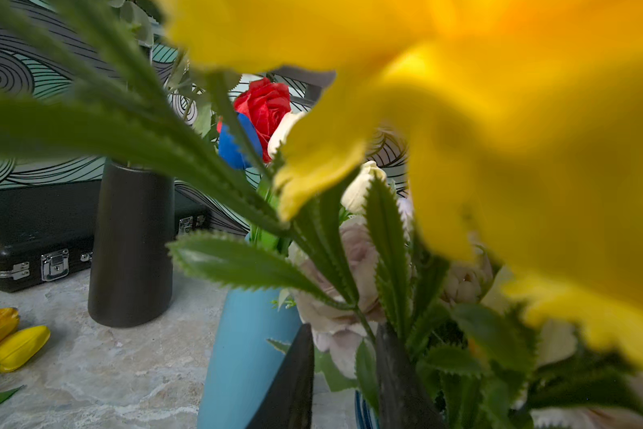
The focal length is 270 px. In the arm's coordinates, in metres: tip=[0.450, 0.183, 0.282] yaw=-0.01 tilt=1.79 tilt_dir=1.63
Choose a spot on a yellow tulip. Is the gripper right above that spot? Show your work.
Yellow tulip: pixel (19, 347)
Going straight down, the gripper lands: below the image
Gap right in the image ≈ -0.289 m
Gap up in the image ≈ 0.164 m
Image right, in the arm's axes = (cos(yaw), sin(yaw)) = (cos(-0.01), sin(-0.01)) = (1.000, -0.010)
Image up, in the arm's axes = (-sin(yaw), cos(yaw)) = (0.010, 1.000)
Move = gap right · image right + gap up · image up = -0.289 · (1.000, -0.010) + 0.164 · (0.010, 1.000) = (-0.287, 0.167) m
Goal = tip + move = (0.450, 0.183) + (-0.287, 0.167) = (0.163, 0.350) m
Distance to move = √((-0.287)² + 0.167²) = 0.332 m
Lined up (within 0.02 m)? 0.332 ≥ 0.02, so no
